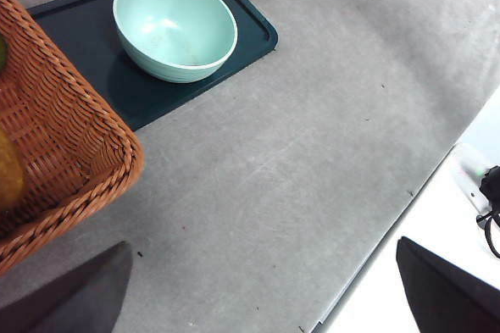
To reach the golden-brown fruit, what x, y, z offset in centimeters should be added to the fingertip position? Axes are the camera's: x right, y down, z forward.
-18.4, -1.6, 14.5
